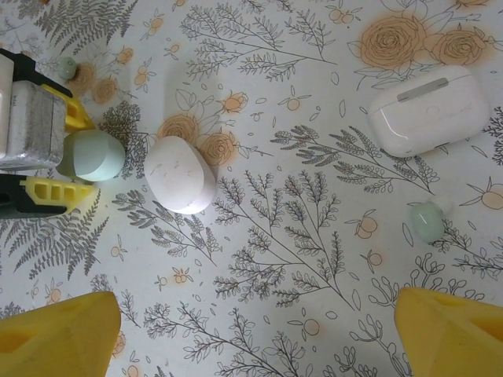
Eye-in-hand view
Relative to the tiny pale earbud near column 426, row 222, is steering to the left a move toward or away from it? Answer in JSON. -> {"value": "away from"}
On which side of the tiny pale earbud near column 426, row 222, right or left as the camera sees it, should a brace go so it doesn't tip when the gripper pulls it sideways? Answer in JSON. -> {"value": "left"}
